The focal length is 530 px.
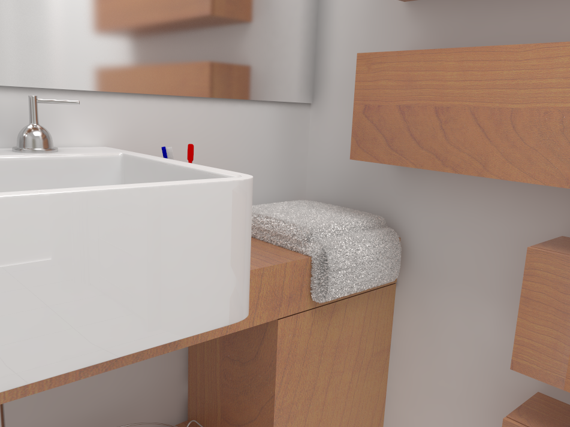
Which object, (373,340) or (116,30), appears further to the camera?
(373,340)

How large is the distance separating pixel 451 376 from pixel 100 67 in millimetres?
1087

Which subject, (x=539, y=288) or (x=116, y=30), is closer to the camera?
(x=539, y=288)

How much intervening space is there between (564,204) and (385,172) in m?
0.45

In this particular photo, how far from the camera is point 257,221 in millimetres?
1297

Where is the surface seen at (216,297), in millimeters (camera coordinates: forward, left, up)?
(764, 99, -122)

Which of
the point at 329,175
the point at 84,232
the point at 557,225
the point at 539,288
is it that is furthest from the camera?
the point at 329,175

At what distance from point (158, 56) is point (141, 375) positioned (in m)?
0.78

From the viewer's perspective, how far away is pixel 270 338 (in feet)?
3.80

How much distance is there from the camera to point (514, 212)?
115cm

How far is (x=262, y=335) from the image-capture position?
1175mm

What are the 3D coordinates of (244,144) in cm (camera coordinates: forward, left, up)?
(144, 11, 19)

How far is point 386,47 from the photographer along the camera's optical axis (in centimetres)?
136

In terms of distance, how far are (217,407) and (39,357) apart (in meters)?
0.81

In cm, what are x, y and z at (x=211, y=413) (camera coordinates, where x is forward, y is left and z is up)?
(137, 19, -52)

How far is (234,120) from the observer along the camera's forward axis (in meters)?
1.40

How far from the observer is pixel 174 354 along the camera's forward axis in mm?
1404

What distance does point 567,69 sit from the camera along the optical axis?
89 centimetres

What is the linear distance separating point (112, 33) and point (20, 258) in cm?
72

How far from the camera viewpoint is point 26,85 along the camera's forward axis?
104 cm

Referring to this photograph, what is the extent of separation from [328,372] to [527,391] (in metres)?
0.45

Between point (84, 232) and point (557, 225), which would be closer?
point (84, 232)

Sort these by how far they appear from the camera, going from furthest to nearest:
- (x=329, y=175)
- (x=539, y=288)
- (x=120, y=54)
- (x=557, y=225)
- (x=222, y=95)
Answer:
(x=329, y=175) > (x=222, y=95) > (x=120, y=54) > (x=557, y=225) > (x=539, y=288)
